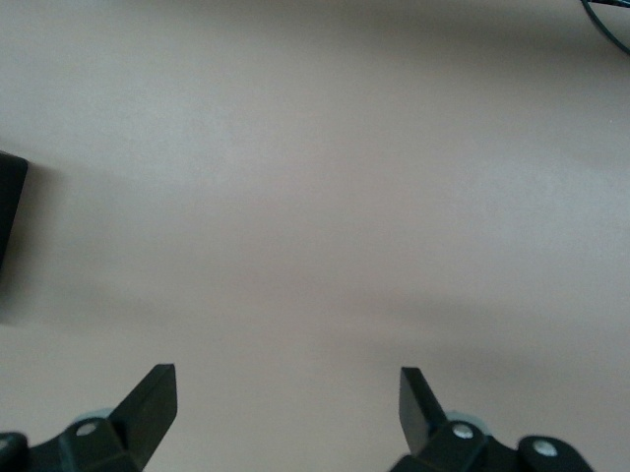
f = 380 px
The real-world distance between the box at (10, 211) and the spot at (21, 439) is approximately 0.554 meters.
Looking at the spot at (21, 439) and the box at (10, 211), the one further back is the box at (10, 211).
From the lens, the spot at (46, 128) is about 0.550 meters away.
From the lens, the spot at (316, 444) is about 0.575 meters away.
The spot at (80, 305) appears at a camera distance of 0.566 meters.
